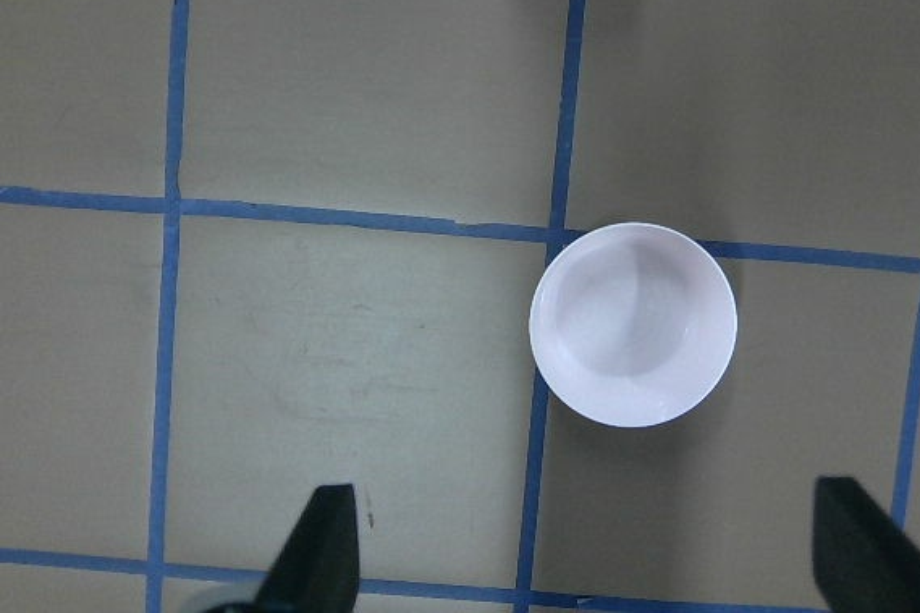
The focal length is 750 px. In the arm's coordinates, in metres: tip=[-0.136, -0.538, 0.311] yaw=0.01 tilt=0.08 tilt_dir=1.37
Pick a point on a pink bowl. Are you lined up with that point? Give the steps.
Pink bowl: at (633, 322)
Going straight down, the gripper lands at: (539, 309)
Error right in the image ~ 0.060 m
Error up in the image ~ -0.014 m
Image right, in the arm's axes = (cos(yaw), sin(yaw)) = (cos(0.01), sin(0.01)) = (1.000, 0.010)
Image up, in the arm's axes = (-sin(yaw), cos(yaw)) = (-0.010, 1.000)
Move = error right * image right + error up * image up = 0.060 * (1.000, 0.010) + (-0.014) * (-0.010, 1.000) = (0.060, -0.013) m
Target = tip + move = (-0.136, -0.538) + (0.060, -0.013) = (-0.076, -0.551) m
Length of the move = sqrt(0.060**2 + (-0.013)**2) = 0.061 m
Lined up (within 0.02 m)? 0.061 >= 0.02, so no
